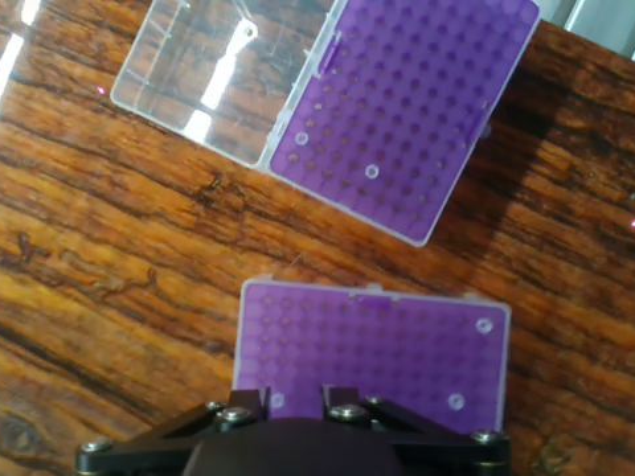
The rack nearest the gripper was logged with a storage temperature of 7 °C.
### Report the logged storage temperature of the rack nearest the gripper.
The logged storage temperature of that rack is 7 °C.

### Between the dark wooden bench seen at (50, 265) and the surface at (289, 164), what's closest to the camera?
The surface at (289, 164)

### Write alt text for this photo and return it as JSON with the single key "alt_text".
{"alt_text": "A robot gripper above two purple plastic tube racks on a brown wood-grain surface, with a clear lid beside the upper rack."}

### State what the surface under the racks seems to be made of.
It seems to be made of wood.

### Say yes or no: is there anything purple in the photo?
Yes, there is.

